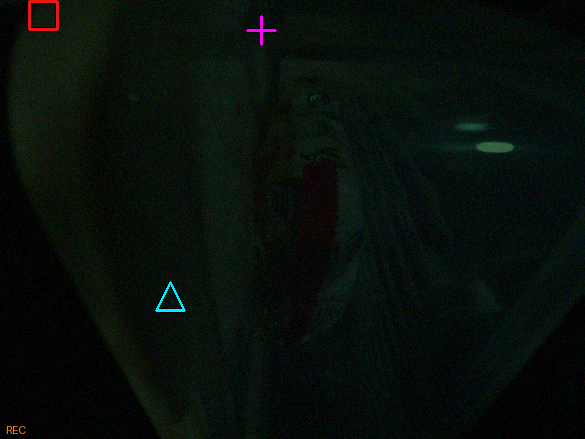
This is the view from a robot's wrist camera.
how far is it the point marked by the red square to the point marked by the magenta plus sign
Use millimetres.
roughly 80mm

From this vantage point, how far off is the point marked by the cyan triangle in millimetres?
roughly 113mm

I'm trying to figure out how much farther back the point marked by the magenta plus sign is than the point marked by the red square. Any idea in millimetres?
roughly 33mm

